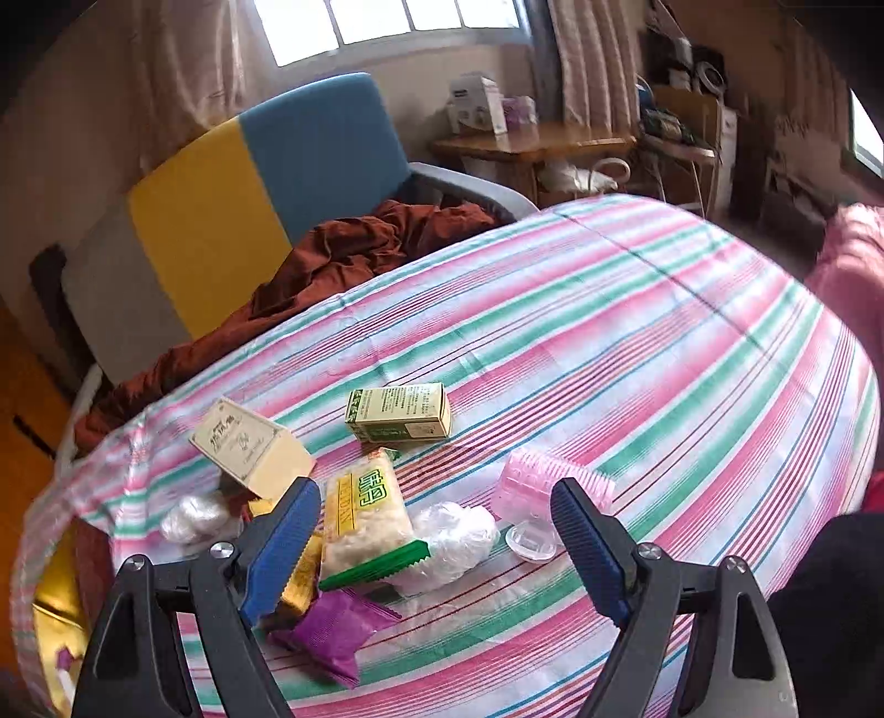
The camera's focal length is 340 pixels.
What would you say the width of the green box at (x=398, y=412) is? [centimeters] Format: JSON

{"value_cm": 4.1}

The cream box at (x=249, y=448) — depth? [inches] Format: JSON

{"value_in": 8.4}

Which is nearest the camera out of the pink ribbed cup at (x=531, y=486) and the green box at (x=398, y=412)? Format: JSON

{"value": "pink ribbed cup"}

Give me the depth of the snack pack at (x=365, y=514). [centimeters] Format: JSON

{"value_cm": 16.8}

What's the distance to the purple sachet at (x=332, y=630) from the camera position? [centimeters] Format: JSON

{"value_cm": 14.1}

